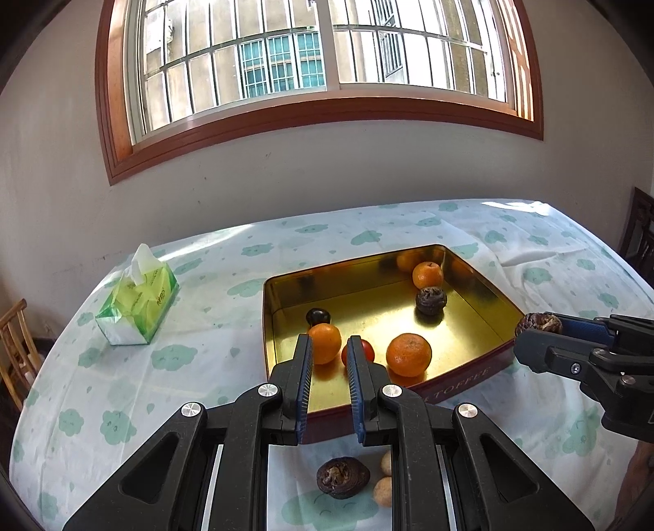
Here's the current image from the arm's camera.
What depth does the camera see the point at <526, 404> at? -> Approx. 15.3 cm.
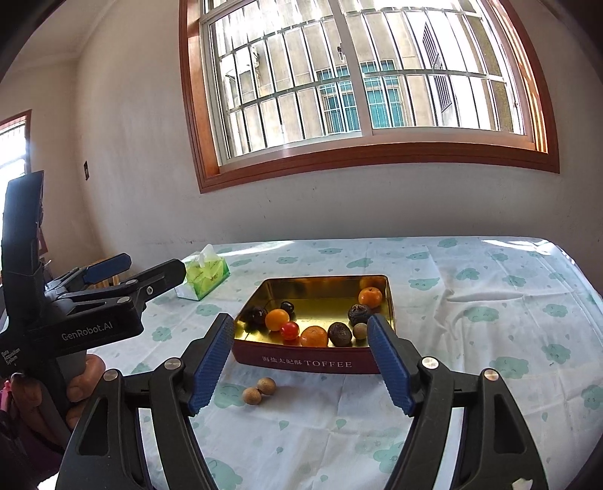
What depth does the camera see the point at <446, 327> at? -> Approx. 29.5 cm.
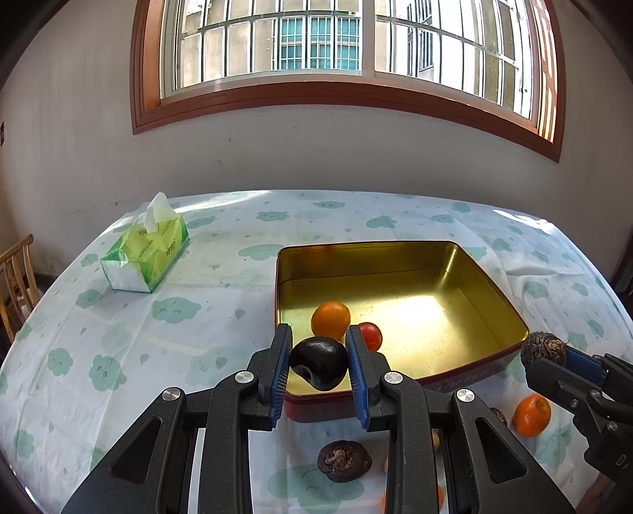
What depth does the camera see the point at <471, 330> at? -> Approx. 23.2 cm.
